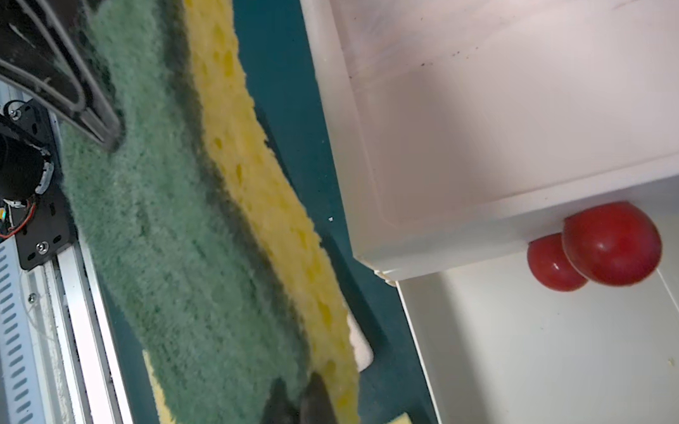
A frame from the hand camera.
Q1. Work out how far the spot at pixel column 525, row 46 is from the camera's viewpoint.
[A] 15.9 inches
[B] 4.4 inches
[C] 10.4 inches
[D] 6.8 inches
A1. [D] 6.8 inches

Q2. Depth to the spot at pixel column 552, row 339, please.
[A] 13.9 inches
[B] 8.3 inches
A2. [A] 13.9 inches

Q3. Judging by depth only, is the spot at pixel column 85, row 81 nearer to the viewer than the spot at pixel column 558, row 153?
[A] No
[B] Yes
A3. [B] Yes

